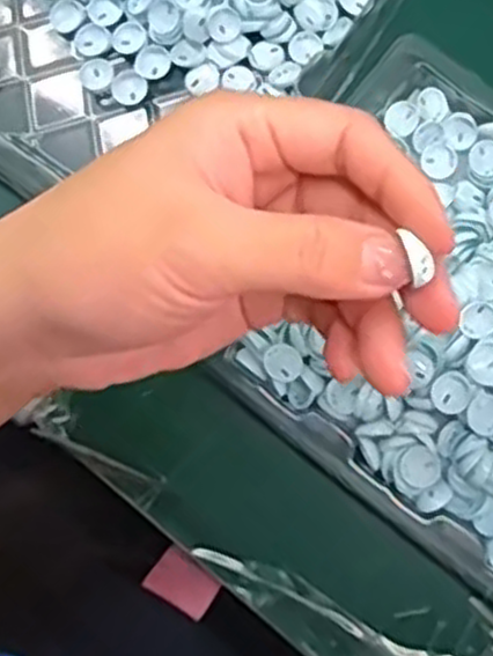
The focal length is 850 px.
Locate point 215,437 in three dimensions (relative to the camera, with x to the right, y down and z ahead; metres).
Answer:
(-0.012, 0.045, 0.380)

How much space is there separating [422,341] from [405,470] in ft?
0.166

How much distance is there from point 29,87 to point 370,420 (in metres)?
0.213

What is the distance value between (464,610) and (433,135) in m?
0.199

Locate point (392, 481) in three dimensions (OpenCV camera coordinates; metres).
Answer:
(0.059, 0.060, 0.347)

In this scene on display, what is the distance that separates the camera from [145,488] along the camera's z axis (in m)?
0.380

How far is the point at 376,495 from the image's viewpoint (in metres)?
0.346

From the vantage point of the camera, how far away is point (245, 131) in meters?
0.223

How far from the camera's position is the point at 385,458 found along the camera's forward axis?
347mm

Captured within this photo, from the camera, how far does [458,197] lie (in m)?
0.358

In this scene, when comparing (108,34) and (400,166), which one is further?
(108,34)

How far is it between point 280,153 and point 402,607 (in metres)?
0.222

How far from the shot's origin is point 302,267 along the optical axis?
21.0 cm

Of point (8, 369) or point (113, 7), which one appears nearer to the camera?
point (8, 369)

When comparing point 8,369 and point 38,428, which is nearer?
point 8,369

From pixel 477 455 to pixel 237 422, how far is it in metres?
0.103

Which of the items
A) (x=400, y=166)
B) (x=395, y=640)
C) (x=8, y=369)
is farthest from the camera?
(x=395, y=640)

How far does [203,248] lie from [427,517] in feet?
0.576

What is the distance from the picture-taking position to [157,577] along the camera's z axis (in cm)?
41.3

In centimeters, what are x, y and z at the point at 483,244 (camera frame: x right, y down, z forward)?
(9.7, -3.4, 34.3)

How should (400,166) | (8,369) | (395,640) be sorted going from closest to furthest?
(400,166) → (8,369) → (395,640)

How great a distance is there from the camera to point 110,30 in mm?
387

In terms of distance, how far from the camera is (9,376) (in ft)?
0.840
